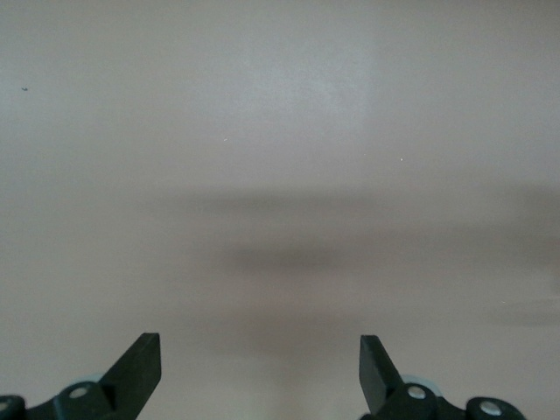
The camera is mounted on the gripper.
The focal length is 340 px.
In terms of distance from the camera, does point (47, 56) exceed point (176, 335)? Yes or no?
no

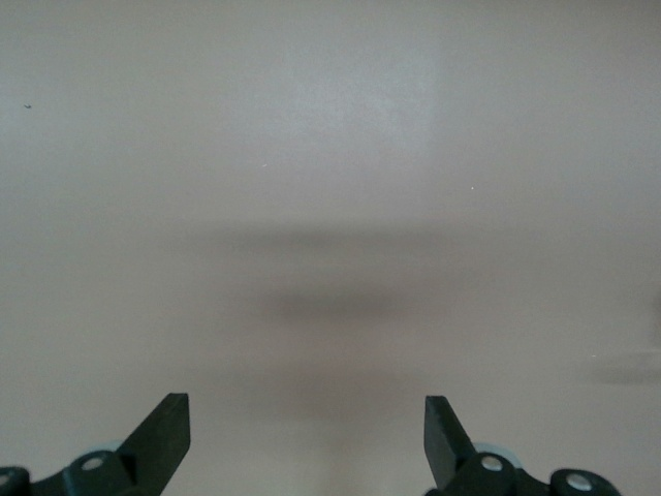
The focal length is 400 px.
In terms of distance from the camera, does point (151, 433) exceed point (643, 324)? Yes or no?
no

